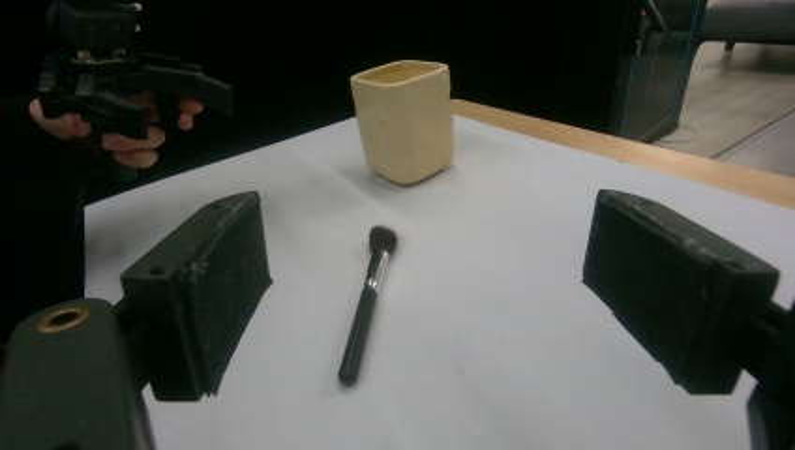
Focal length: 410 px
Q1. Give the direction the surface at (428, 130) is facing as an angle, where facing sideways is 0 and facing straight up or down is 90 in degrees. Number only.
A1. 2

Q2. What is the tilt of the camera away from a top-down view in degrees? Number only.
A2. 59

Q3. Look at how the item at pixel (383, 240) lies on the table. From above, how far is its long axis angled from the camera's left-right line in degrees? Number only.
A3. 85

